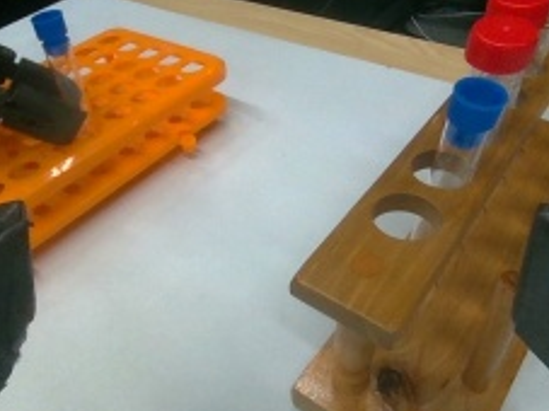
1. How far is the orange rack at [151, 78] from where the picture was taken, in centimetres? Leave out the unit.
35.2
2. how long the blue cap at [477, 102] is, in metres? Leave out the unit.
0.021
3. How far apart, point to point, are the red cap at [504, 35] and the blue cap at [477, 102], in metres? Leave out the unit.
0.029
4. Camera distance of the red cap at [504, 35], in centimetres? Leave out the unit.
17.1
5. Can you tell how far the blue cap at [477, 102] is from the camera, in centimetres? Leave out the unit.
16.2
